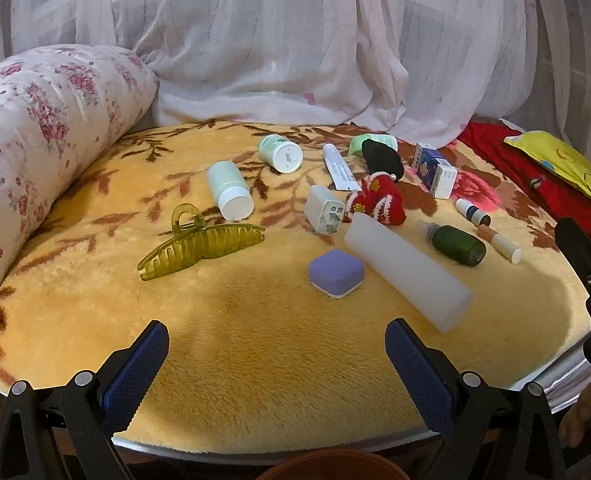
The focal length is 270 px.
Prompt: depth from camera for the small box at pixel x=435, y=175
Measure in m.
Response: 0.364

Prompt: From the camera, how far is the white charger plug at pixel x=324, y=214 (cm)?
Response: 25.9

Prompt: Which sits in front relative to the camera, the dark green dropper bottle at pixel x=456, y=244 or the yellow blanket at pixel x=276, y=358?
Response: yellow blanket

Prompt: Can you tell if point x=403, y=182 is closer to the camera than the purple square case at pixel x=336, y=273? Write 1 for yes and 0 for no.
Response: 0

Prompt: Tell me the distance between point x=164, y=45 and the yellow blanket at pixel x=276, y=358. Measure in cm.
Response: 72.7

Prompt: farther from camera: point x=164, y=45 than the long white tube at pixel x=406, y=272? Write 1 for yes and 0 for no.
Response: 1

